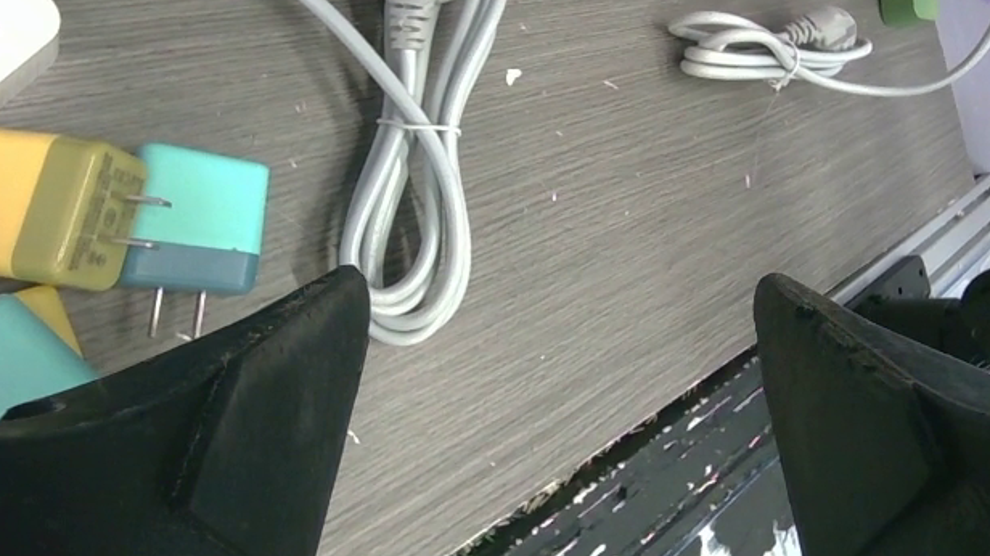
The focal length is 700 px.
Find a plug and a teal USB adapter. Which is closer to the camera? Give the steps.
Plug: pixel (32, 193), depth ≈ 18.5 cm
Teal USB adapter: pixel (198, 228), depth ≈ 22.2 cm
Depths: 18.5 < 22.2
Closer: plug
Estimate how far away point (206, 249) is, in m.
0.222
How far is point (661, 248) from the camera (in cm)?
39.1
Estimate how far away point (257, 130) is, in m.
0.262
